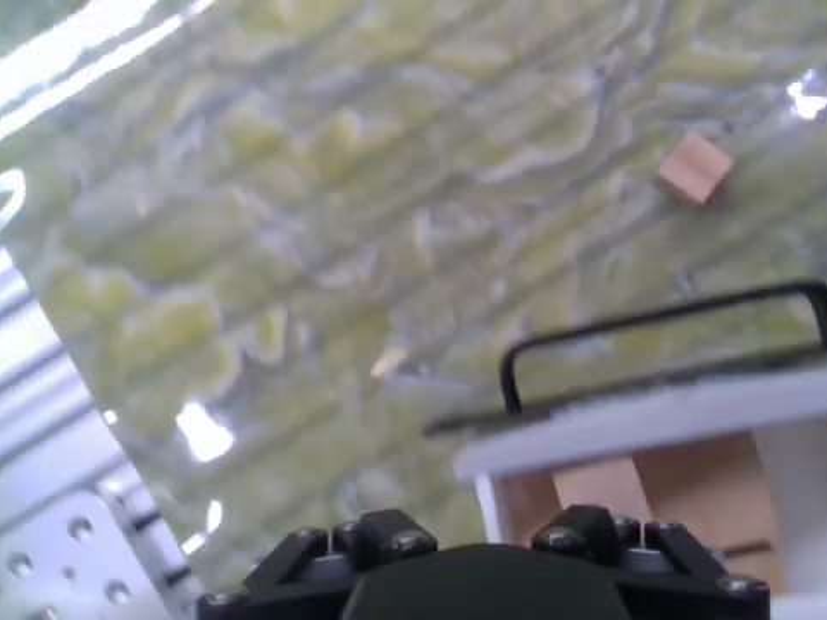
1. To drag the black handle away from the block at pixel 695,166, should I pull it leftward in the picture?
no
2. Is it wrong to say the block at pixel 695,166 isn't to the right of the black handle?
no
3. Suppose the picture is drawn on a screen starting at its top row. Which shows up first, the block at pixel 695,166 or the black handle?
the block
